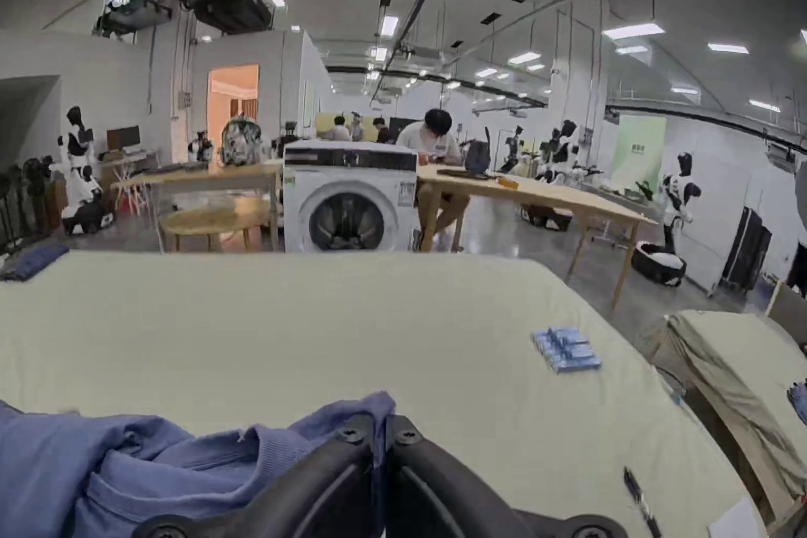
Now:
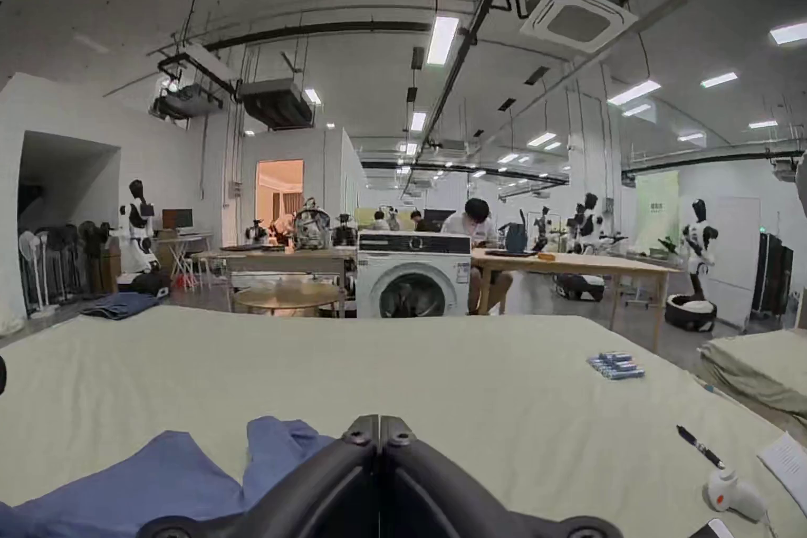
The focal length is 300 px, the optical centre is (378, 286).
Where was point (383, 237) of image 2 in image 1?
[312, 150]
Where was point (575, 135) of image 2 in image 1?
[561, 60]
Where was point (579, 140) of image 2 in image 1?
[565, 66]
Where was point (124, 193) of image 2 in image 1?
[64, 123]
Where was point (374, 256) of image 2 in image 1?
[302, 172]
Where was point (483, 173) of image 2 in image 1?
[458, 85]
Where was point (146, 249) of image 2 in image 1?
[87, 177]
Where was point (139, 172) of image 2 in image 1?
[80, 97]
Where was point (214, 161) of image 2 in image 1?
[163, 72]
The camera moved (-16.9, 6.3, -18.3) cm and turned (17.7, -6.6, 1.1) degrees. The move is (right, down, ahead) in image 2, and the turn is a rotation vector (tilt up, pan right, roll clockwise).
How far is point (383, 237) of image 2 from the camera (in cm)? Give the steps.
Same point in image 1: (312, 150)
Lens distortion: too large to triangulate
Depth ≈ 152.2 cm
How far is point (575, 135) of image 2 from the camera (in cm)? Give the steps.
Same point in image 1: (561, 60)
Lens distortion: too large to triangulate
Depth ≈ 540.3 cm
